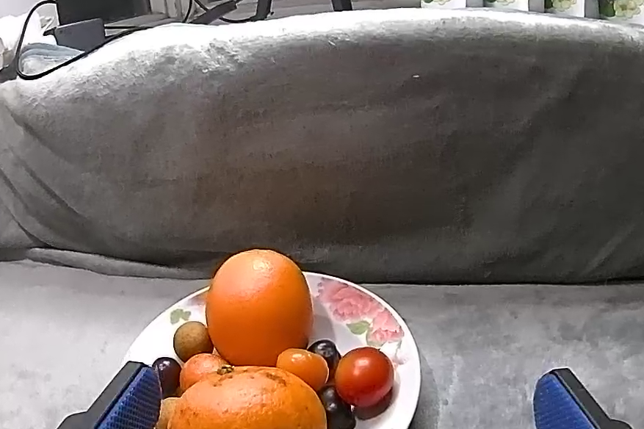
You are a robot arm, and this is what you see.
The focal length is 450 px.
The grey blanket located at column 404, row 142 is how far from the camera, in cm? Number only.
28.6
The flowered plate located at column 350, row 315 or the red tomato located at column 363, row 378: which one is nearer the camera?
red tomato
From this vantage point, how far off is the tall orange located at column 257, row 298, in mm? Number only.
245
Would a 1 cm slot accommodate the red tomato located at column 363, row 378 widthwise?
No
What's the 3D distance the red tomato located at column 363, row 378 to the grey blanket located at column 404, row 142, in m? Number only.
0.151
